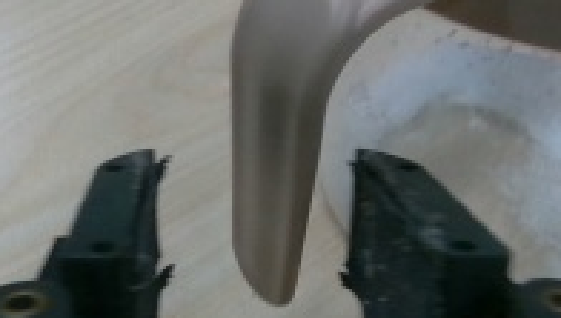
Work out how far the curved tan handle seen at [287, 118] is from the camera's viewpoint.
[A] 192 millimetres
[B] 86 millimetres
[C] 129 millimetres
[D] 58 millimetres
B
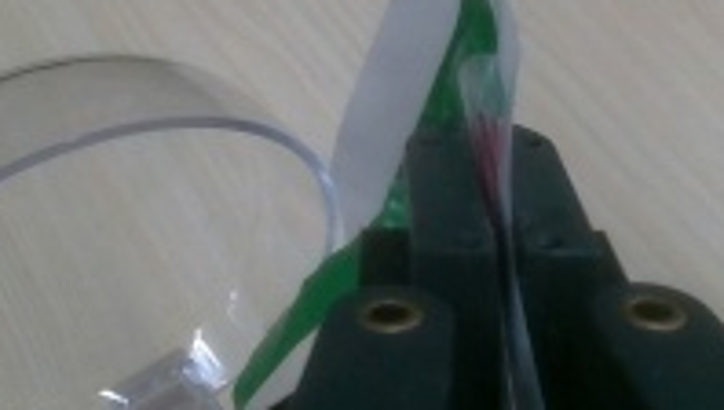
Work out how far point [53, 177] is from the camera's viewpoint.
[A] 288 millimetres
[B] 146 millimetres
A
